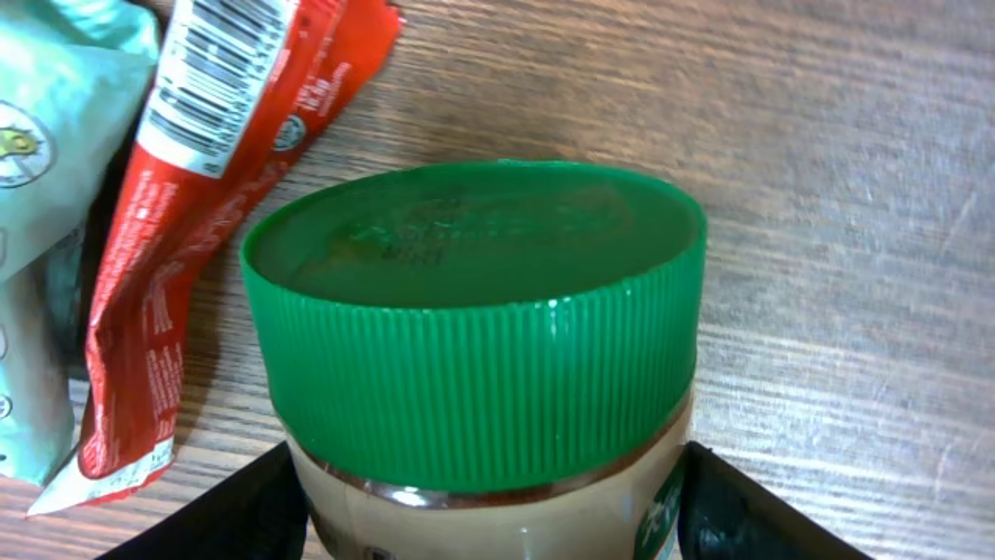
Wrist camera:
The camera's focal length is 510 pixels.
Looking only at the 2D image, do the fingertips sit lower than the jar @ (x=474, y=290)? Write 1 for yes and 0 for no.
1

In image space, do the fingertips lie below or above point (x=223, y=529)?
above

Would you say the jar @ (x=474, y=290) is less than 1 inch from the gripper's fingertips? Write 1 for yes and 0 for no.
0

